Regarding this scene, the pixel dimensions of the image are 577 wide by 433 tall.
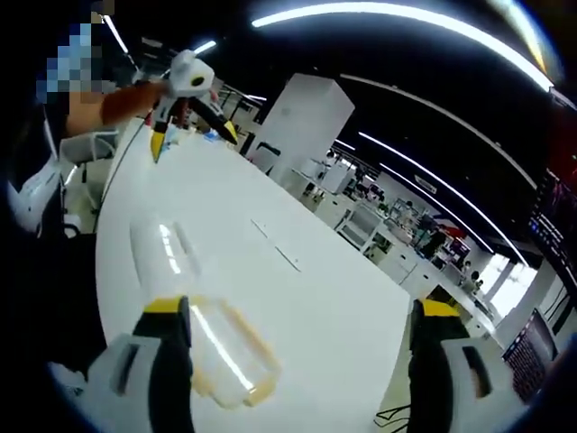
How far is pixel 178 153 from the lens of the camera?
0.945 meters

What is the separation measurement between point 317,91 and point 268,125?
120.2 centimetres

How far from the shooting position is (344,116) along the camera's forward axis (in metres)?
3.548

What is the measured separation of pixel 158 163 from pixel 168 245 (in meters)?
0.569

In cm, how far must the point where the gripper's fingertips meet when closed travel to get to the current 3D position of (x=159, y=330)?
10.3

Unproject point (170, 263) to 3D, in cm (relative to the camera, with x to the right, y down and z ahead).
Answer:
(-28.5, 10.0, 34.7)

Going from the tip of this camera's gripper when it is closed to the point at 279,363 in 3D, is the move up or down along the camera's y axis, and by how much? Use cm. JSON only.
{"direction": "down", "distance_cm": 21.8}

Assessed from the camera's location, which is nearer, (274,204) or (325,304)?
(325,304)

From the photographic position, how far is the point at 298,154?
328.3 cm

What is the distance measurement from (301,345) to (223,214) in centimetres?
51.7

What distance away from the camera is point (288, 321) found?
15.58 inches

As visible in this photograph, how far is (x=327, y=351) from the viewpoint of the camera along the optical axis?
36.0cm

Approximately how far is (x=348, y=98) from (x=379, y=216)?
2635 millimetres

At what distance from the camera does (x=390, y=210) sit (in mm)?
5798

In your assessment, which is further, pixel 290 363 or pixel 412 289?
pixel 412 289

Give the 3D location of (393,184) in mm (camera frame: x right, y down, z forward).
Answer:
(3190, -1168, 5748)

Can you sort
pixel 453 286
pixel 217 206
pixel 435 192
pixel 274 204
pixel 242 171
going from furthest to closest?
pixel 435 192 → pixel 453 286 → pixel 242 171 → pixel 274 204 → pixel 217 206

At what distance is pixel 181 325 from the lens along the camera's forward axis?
0.070 meters

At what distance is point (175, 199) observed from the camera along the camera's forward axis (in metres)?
0.557

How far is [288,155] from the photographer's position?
3167mm

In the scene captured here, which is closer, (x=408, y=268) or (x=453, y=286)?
(x=408, y=268)

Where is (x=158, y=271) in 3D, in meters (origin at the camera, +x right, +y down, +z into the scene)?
(-0.294, 0.110, 0.307)

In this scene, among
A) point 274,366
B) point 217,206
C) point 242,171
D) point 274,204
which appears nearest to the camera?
point 274,366

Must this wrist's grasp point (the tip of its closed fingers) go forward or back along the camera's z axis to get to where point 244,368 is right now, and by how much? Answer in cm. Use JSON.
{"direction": "forward", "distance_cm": 11.4}

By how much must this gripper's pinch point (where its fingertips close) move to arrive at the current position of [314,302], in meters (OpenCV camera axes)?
(0.033, 0.182, 0.376)

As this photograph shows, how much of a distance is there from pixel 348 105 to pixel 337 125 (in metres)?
0.527

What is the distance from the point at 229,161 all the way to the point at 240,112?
17.513 feet
